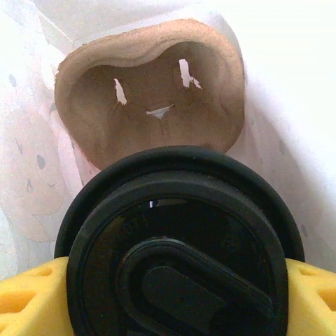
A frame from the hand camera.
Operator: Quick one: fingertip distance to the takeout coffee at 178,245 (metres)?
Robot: About 0.019 m.
